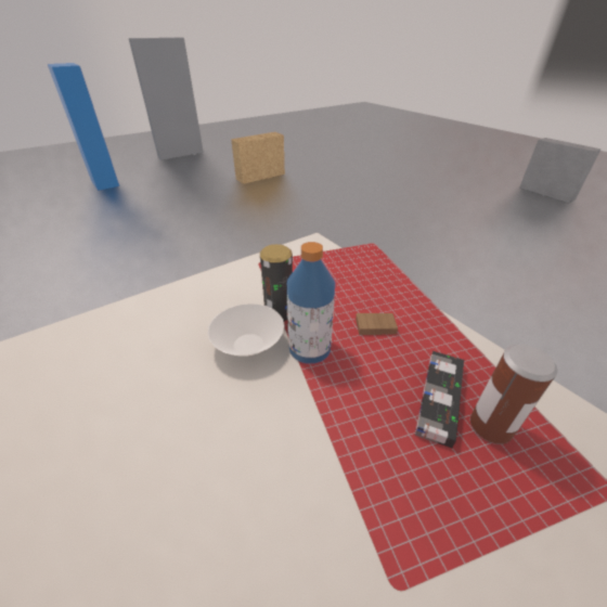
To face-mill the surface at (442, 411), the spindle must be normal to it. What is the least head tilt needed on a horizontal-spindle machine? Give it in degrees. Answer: Roughly 90 deg.
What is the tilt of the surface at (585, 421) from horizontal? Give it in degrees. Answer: Roughly 0 deg.
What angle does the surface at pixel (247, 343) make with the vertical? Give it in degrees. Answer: Roughly 90 deg.
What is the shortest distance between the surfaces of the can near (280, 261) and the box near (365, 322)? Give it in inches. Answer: Roughly 4 inches.
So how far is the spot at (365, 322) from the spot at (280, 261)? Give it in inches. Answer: Roughly 7 inches.
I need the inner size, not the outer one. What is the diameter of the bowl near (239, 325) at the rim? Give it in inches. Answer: Roughly 5 inches.
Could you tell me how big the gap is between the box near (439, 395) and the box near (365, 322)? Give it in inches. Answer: Roughly 3 inches.
